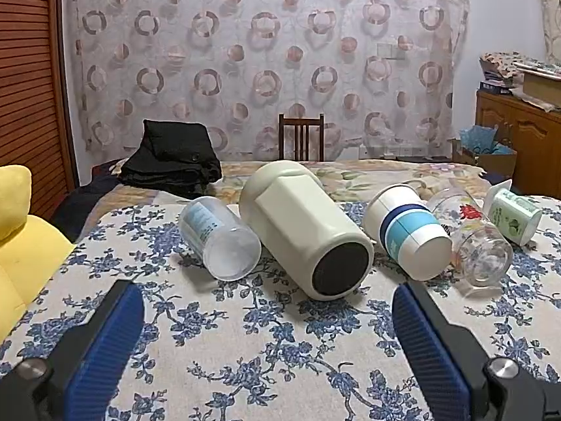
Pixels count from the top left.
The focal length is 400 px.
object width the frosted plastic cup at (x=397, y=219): 6 cm
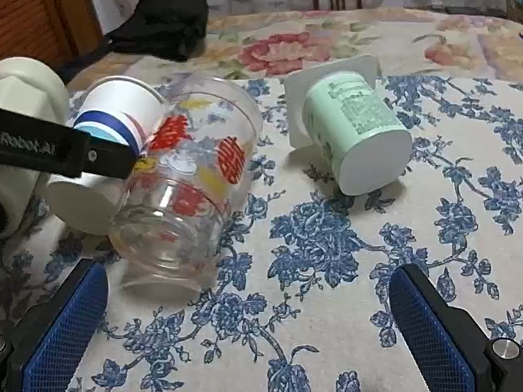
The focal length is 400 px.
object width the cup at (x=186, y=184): 5 cm
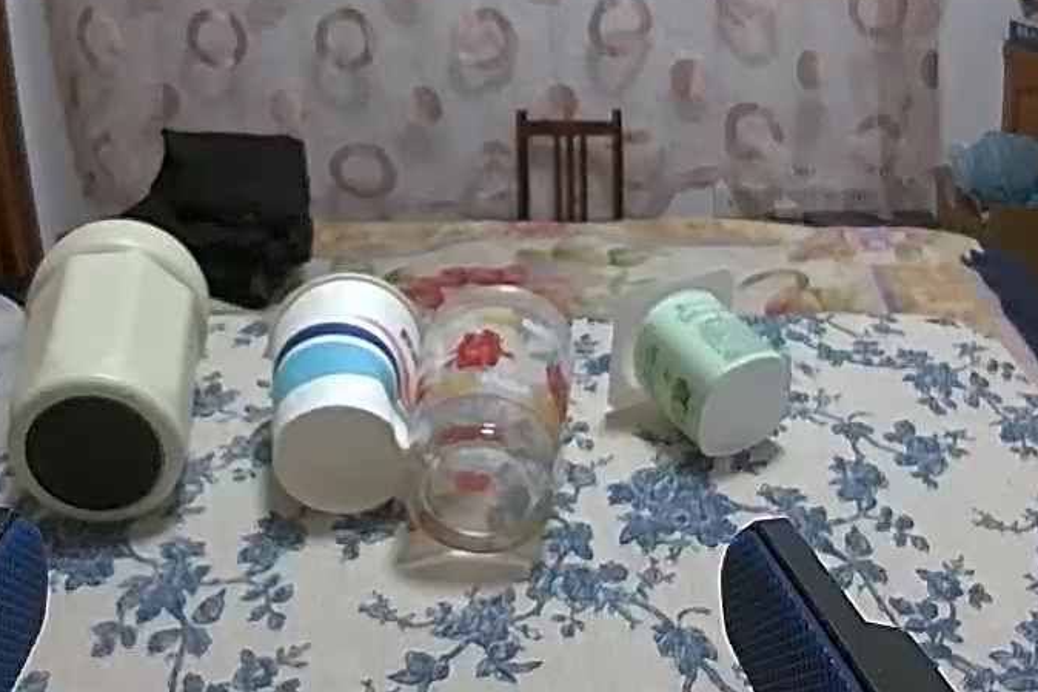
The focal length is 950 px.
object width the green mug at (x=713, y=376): 5 cm
